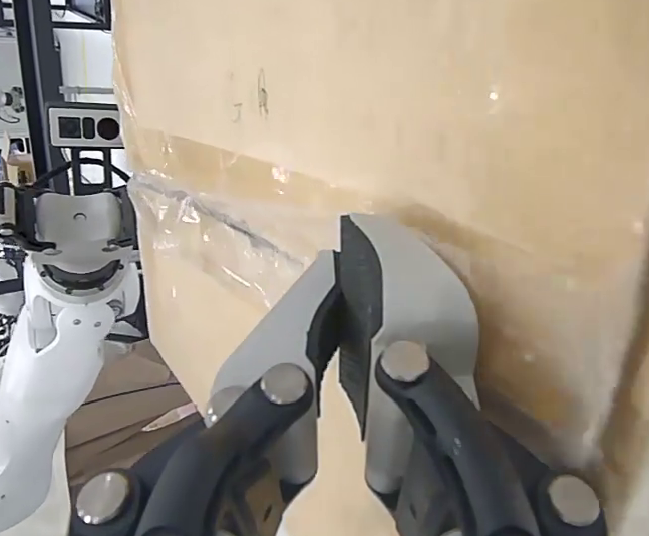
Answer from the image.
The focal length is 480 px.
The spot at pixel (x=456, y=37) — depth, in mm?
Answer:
107 millimeters.
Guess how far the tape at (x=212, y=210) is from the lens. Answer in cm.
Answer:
22.8 centimeters.
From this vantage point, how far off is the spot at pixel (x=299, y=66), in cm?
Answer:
15.7 centimeters.
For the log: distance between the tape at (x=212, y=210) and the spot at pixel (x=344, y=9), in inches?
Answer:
4.7 inches.
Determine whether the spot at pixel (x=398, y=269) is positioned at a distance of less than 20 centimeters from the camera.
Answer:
Yep.
